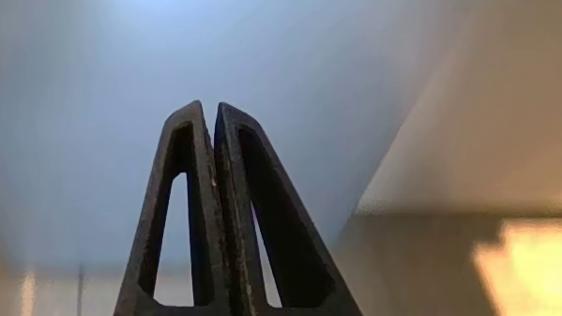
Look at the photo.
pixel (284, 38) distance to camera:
76 cm
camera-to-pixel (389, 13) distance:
77 cm
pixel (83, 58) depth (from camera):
71 cm
